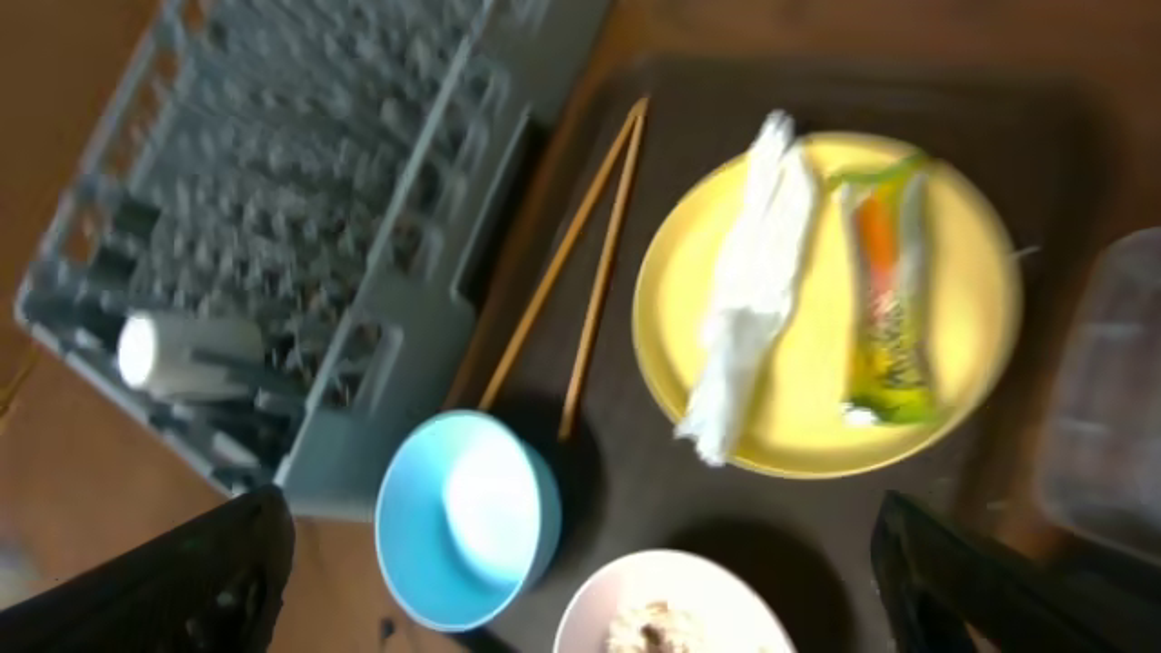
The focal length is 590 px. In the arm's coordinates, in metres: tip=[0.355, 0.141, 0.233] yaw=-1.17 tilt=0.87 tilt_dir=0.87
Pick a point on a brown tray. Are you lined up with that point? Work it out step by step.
Brown tray: pixel (784, 528)
Where the gripper would land, going straight down: (800, 526)
Offset right in the picture: about -0.007 m
Offset up in the picture: about 0.000 m
Picture right, in the arm's axes = (cos(yaw), sin(yaw)) = (cos(-1.17), sin(-1.17)) = (0.390, -0.921)
Picture up, in the arm's axes = (-sin(yaw), cos(yaw)) = (0.921, 0.390)
Move = offset right * picture right + offset up * picture up = -0.007 * (0.390, -0.921) + 0.000 * (0.921, 0.390) = (-0.003, 0.006) m
Goal = tip + move = (0.355, 0.141) + (-0.003, 0.006) = (0.352, 0.147) m
Distance to move = sqrt((-0.003)^2 + 0.006^2) = 0.007 m
Lined up (within 0.02 m)? 0.007 < 0.02, so yes
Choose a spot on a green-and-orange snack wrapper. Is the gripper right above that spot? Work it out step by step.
Green-and-orange snack wrapper: pixel (880, 193)
Where the gripper would land, going straight down: (800, 526)
Offset right in the picture: about 0.060 m
Offset up in the picture: about 0.162 m
Picture right, in the arm's axes = (cos(yaw), sin(yaw)) = (cos(-1.17), sin(-1.17)) = (0.390, -0.921)
Picture up, in the arm's axes = (-sin(yaw), cos(yaw)) = (0.921, 0.390)
Move = offset right * picture right + offset up * picture up = 0.060 * (0.390, -0.921) + 0.162 * (0.921, 0.390) = (0.173, 0.008) m
Goal = tip + move = (0.355, 0.141) + (0.173, 0.008) = (0.528, 0.149) m
Distance to move = sqrt(0.173^2 + 0.008^2) = 0.173 m
Lined up (within 0.02 m)? 0.173 >= 0.02, so no
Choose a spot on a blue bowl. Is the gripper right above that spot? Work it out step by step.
Blue bowl: pixel (468, 497)
Where the gripper would land, going straight down: (800, 526)
Offset right in the picture: about -0.204 m
Offset up in the picture: about 0.016 m
Picture right, in the arm's axes = (cos(yaw), sin(yaw)) = (cos(-1.17), sin(-1.17)) = (0.390, -0.921)
Picture up, in the arm's axes = (-sin(yaw), cos(yaw)) = (0.921, 0.390)
Move = offset right * picture right + offset up * picture up = -0.204 * (0.390, -0.921) + 0.016 * (0.921, 0.390) = (-0.065, 0.194) m
Goal = tip + move = (0.355, 0.141) + (-0.065, 0.194) = (0.290, 0.335) m
Distance to move = sqrt((-0.065)^2 + 0.194^2) = 0.205 m
Lined up (within 0.02 m)? 0.205 >= 0.02, so no
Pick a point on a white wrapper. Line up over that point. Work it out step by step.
White wrapper: pixel (759, 256)
Where the gripper would land, going straight down: (800, 526)
Offset right in the picture: about -0.005 m
Offset up in the picture: about 0.143 m
Picture right, in the arm's axes = (cos(yaw), sin(yaw)) = (cos(-1.17), sin(-1.17)) = (0.390, -0.921)
Picture up, in the arm's axes = (-sin(yaw), cos(yaw)) = (0.921, 0.390)
Move = offset right * picture right + offset up * picture up = -0.005 * (0.390, -0.921) + 0.143 * (0.921, 0.390) = (0.130, 0.060) m
Goal = tip + move = (0.355, 0.141) + (0.130, 0.060) = (0.485, 0.201) m
Distance to move = sqrt(0.130^2 + 0.060^2) = 0.143 m
Lined up already (within 0.02 m)? 0.143 >= 0.02, so no
